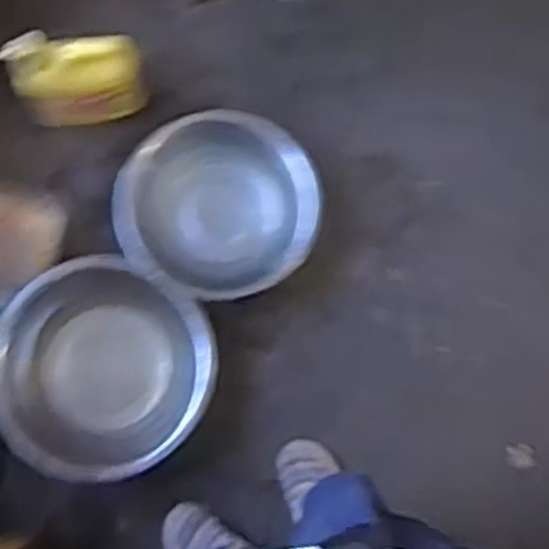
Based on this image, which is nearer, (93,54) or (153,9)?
(93,54)

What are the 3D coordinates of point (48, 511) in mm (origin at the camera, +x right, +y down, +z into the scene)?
(-302, 316, 1178)

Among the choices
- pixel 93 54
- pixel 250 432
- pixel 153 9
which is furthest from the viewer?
pixel 153 9

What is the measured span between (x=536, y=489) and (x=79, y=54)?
90.8 centimetres

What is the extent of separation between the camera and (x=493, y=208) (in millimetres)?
1387

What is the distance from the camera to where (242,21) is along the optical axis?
139.3cm

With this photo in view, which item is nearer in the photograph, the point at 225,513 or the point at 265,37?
the point at 225,513

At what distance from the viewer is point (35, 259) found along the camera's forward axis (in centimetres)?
126.3

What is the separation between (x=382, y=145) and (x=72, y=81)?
1.685ft

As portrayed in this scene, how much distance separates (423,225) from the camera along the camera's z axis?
4.613 feet

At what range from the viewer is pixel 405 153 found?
55.57 inches

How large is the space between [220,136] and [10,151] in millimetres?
315

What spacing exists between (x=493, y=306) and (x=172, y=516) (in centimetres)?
58.4

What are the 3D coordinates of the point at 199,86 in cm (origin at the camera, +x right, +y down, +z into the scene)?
(-12.0, -30.3, 141.0)

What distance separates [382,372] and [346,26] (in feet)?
1.810

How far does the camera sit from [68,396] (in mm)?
1303

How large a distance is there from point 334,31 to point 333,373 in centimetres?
54.5

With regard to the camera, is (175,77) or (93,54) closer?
(93,54)

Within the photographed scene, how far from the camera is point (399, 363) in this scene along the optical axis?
1322mm

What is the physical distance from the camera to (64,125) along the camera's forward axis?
51.22 inches

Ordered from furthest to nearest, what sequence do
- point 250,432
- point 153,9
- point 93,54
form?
point 153,9
point 250,432
point 93,54

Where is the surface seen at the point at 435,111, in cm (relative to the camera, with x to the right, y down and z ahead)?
(25.8, -26.2, 139.8)

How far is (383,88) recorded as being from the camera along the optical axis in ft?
4.600
